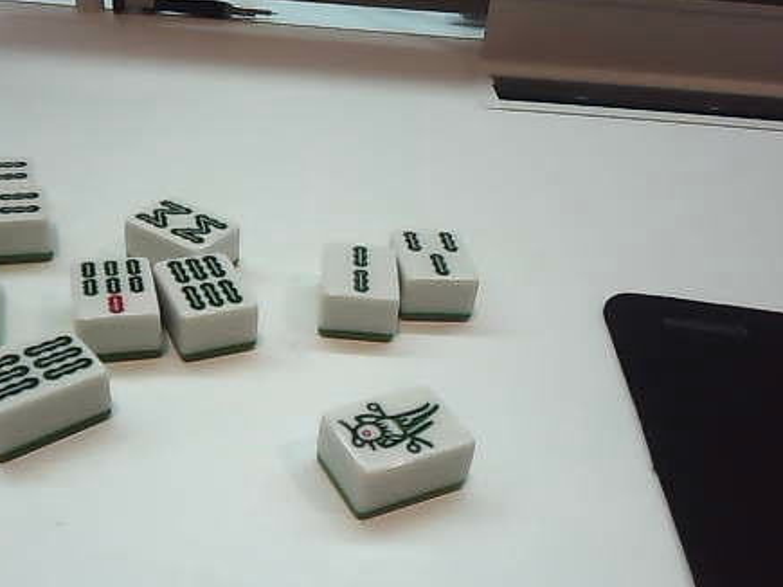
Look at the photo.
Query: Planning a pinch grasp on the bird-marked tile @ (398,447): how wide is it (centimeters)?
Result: To fit around the bird-marked tile @ (398,447), the fingers should spread 4.9 cm.
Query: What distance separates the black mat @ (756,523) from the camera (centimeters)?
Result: The camera sees the black mat @ (756,523) at a depth of 27.3 cm.
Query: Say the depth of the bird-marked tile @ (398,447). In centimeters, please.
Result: The bird-marked tile @ (398,447) appears at a camera distance of 26.4 cm.
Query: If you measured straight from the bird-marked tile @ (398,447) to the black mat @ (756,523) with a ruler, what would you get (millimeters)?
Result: The distance of the bird-marked tile @ (398,447) from the black mat @ (756,523) is about 123 mm.
